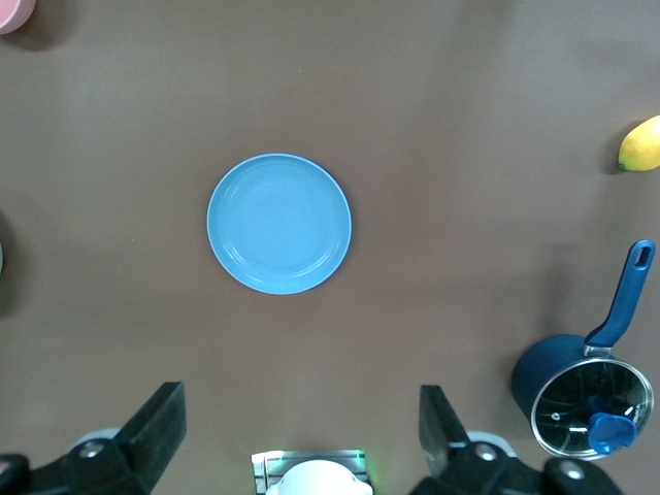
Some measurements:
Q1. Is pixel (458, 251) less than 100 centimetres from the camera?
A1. yes

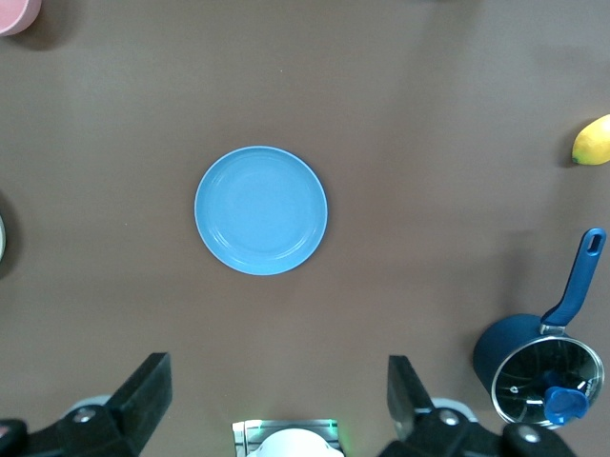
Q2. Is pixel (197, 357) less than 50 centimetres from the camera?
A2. no

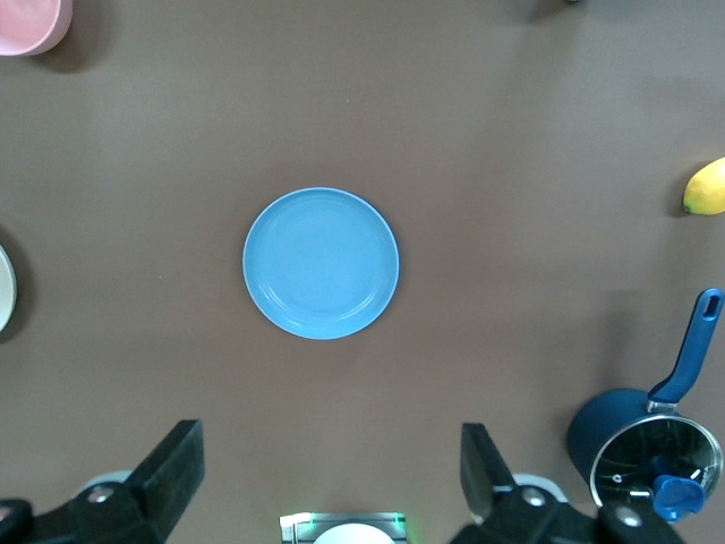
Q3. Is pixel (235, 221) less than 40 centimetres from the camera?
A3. no

